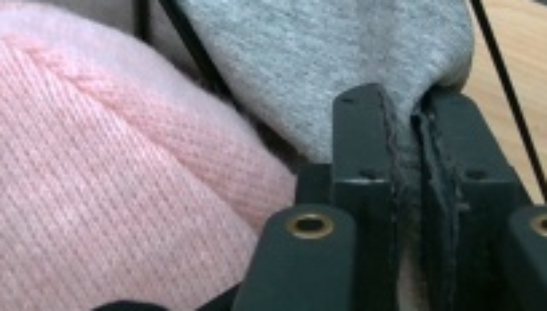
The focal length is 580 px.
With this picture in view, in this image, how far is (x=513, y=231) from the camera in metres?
0.068

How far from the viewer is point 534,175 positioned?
0.923 feet

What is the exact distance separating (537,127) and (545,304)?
0.888 ft

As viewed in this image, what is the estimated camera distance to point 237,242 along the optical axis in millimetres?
88

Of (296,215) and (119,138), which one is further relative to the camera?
(119,138)

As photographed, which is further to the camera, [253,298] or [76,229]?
[76,229]

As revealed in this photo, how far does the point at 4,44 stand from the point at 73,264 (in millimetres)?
37

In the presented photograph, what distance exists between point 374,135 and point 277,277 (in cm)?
3.3

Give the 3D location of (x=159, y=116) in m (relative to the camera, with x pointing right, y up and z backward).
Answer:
(-0.019, 0.007, -0.103)

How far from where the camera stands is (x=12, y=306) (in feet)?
0.327

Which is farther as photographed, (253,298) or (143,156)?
(143,156)

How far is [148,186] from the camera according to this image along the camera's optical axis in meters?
0.101

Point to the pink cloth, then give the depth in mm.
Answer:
(9, 178), 97 mm

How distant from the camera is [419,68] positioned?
107 mm

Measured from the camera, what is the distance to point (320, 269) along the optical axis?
65mm

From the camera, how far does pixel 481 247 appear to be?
7.8cm

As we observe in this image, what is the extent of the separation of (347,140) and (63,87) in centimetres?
4.7

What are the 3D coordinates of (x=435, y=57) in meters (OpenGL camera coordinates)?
(0.031, 0.019, -0.107)
